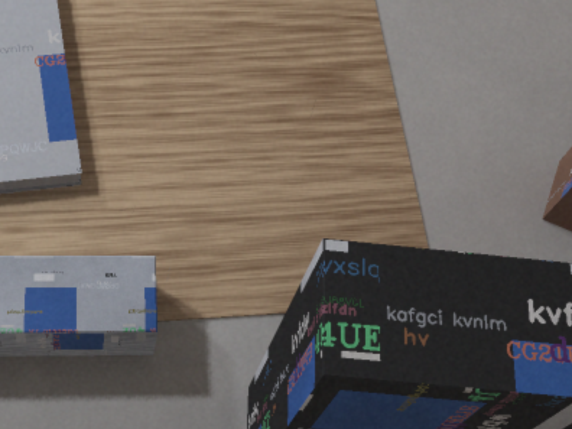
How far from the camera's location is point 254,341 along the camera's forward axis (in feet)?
1.985

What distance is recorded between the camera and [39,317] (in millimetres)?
544

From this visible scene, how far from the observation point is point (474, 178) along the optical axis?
2.232 ft

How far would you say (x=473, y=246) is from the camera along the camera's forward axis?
65.8 cm

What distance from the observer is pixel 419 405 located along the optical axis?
1.357 ft

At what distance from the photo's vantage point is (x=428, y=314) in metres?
0.404

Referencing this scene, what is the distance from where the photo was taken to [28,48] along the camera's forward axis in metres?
0.644

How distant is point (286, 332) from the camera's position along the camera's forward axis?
476 mm

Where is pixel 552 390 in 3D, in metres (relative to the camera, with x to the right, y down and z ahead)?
(0.099, 0.066, 0.399)

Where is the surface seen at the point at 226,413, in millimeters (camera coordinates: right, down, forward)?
(-34, 112, 583)

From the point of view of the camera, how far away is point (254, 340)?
0.605m
